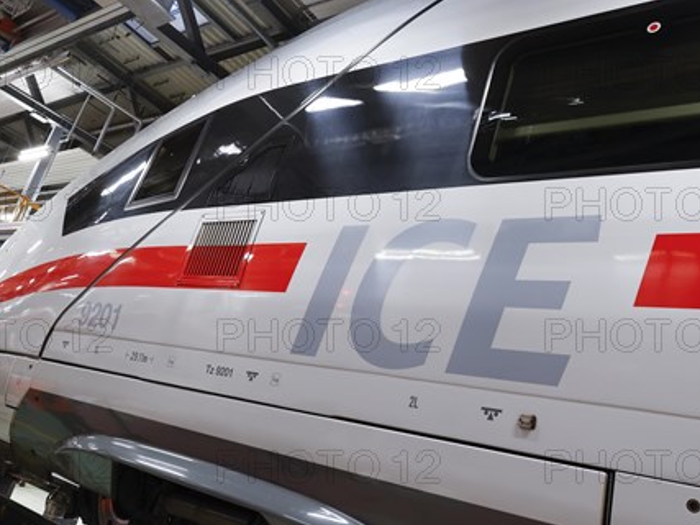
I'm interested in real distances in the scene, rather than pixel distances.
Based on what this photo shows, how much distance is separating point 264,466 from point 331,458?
28cm

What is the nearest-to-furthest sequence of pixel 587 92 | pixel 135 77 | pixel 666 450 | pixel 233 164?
pixel 666 450, pixel 587 92, pixel 233 164, pixel 135 77

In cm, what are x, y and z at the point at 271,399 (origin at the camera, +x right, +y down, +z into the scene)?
(-25, 44, 184)

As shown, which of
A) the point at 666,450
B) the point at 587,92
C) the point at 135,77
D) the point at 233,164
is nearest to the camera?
the point at 666,450

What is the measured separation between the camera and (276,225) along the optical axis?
2.09 m

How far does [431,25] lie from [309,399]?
4.72 ft

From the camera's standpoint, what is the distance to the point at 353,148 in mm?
2031

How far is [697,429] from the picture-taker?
1.18 meters

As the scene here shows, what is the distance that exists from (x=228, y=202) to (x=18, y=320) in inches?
52.2

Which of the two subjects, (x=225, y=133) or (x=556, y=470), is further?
(x=225, y=133)

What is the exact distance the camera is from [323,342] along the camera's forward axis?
176cm

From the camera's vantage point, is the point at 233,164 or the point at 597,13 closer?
the point at 597,13

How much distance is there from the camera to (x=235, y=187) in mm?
2354

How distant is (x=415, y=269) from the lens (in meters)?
1.66

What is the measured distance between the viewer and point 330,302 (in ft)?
5.87

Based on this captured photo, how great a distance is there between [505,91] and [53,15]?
834 centimetres

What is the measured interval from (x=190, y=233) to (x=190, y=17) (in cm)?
481

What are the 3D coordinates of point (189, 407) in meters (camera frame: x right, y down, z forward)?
(-0.57, 0.52, 2.03)

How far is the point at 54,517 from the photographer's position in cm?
379

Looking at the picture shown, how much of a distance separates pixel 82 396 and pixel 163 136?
1.36 metres

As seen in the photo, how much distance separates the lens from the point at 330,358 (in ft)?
5.70

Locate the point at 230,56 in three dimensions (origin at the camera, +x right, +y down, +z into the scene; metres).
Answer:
(-1.62, -2.81, 7.62)

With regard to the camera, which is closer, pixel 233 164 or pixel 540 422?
pixel 540 422
